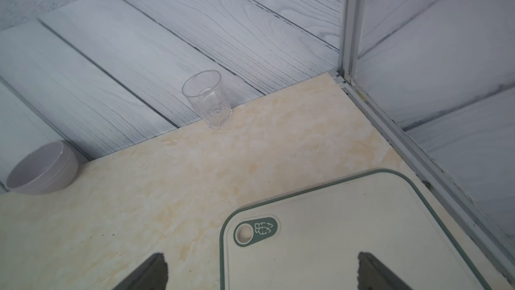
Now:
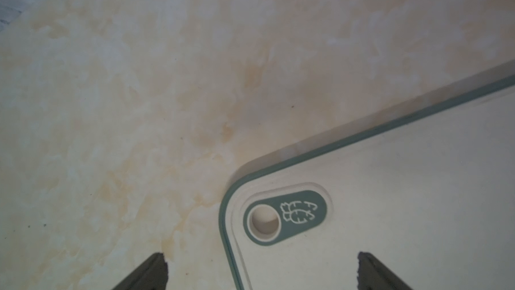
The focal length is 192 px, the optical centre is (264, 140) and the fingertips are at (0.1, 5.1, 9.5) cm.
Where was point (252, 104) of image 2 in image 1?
[251, 179]
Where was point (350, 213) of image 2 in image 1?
[290, 230]
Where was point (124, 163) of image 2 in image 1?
[178, 201]
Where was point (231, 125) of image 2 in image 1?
[239, 187]
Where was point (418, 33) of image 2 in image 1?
[322, 159]
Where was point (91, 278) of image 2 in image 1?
[124, 273]
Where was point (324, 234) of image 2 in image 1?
[275, 241]
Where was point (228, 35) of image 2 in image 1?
[246, 152]
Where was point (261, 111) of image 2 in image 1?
[254, 182]
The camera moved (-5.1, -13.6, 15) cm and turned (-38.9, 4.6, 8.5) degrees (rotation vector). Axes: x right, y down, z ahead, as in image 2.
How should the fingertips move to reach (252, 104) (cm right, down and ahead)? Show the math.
In image 1: (251, 179)
Lens distortion: small, but non-square pixels can throw off triangulation
Estimated depth ≈ 16.9 cm
Right of the camera ≈ -1.0 cm
Down from the camera ≈ -2.9 cm
From the fingertips = (right, down, depth) - fingertips = (-1.0, -2.9, 16.9) - (0.1, 5.1, 9.5) = (-1.1, -8.0, 7.4) cm
Between the fingers? no
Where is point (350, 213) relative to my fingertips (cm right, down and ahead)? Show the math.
In image 1: (290, 230)
Lens distortion: small
Without the rotation = (290, 230) rotated by (38.9, -4.6, -8.5) degrees = (275, 90)
Shift in y = 90 - 213 = -123 px
Pixels from centre = 90 - 140 = -50 px
Depth = (focal length · move down - pixels from centre · move ahead) / shift = (192 · (-13.6) - (-50) · 15) / (-123) = (-2611.2 - (-750)) / (-123) = -1861.2 / (-123) = 15.1 cm
Right of the camera ≈ 6.8 cm
Down from the camera ≈ 5.3 cm
From the fingertips = (right, down, depth) - fingertips = (6.8, 5.3, 15.1) - (0.1, 5.1, 9.5) = (6.7, 0.2, 5.6) cm
Between the fingers? no
